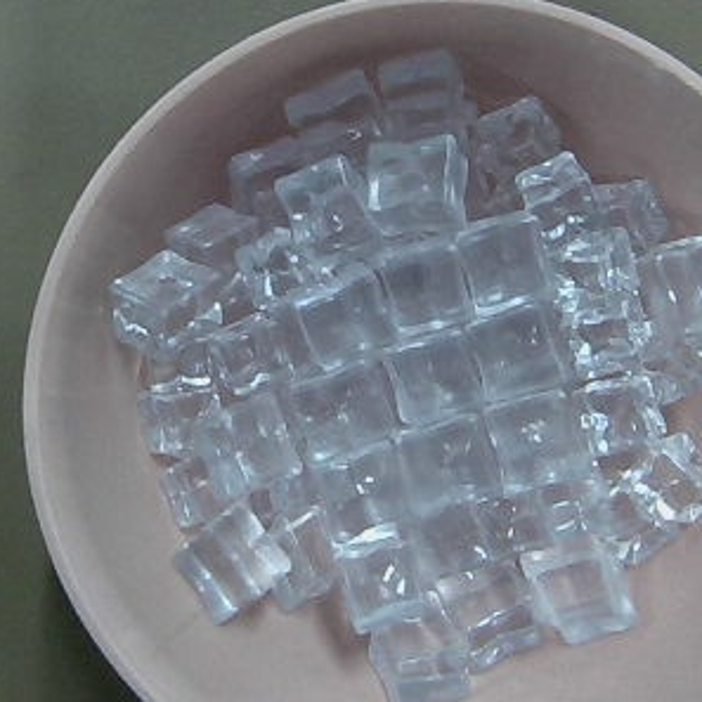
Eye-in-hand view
Query: Would nudging the camera rightward bring the ice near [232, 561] closer to the middle of the view?
Result: No.
Query: Suppose the ice gets bumped leftward in the photo. Does that move it toward the centre?
Result: No.
